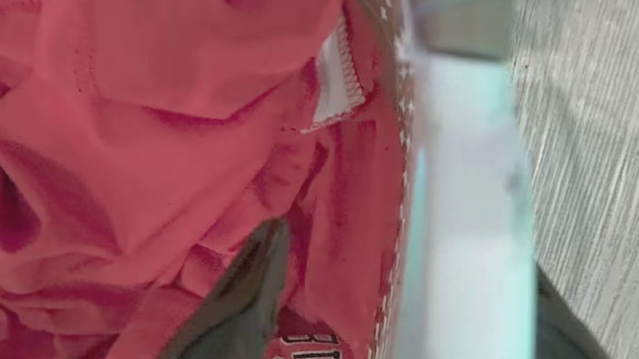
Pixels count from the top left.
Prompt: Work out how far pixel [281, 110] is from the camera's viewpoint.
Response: 0.154 meters

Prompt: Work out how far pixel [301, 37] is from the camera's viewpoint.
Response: 0.131 meters

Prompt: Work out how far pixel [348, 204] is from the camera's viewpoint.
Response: 0.182 meters

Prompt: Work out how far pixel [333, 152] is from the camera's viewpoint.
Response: 0.181 meters

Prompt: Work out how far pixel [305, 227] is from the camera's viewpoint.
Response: 0.189 meters

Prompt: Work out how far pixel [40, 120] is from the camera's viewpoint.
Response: 0.156 meters

